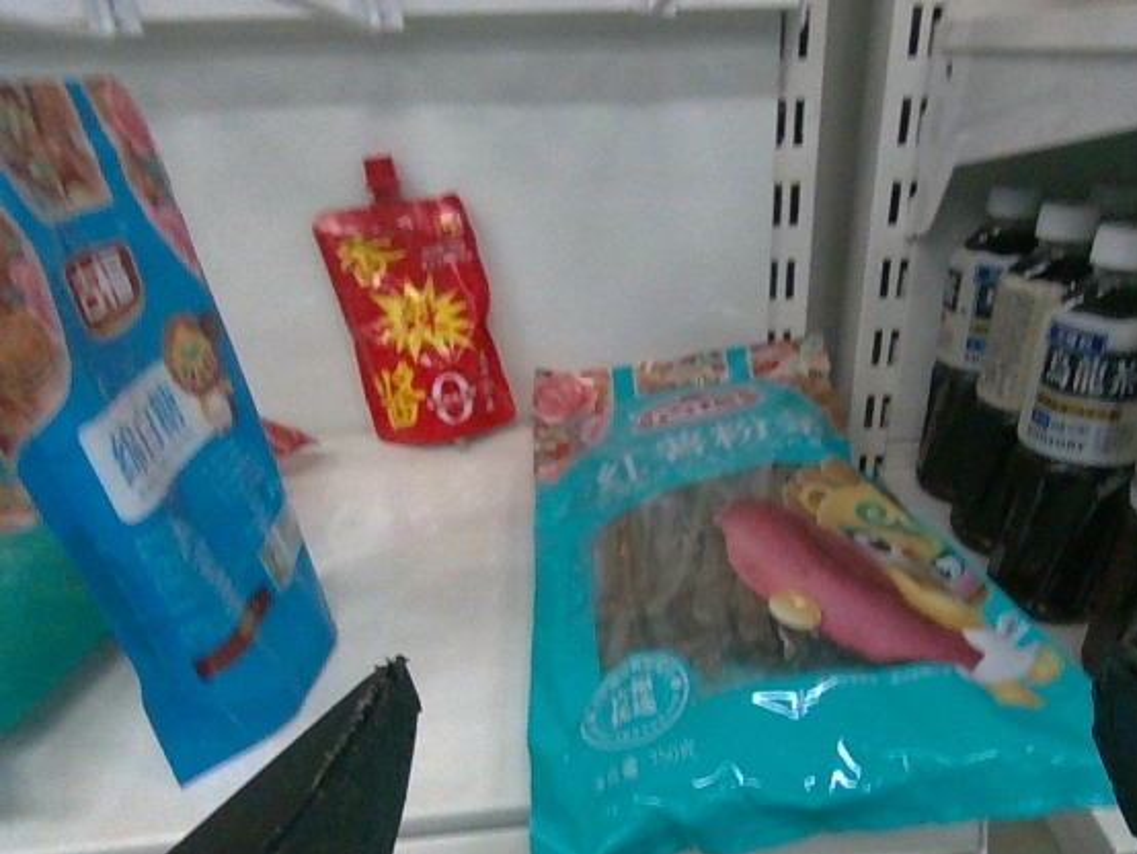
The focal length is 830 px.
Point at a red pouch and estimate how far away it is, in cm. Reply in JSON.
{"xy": [403, 261], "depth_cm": 50.3}
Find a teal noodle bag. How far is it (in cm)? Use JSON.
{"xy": [772, 662], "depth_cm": 29.1}
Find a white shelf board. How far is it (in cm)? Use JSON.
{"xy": [417, 532], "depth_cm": 45.0}
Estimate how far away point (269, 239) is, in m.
0.498
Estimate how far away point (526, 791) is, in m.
0.290
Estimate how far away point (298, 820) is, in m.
0.072
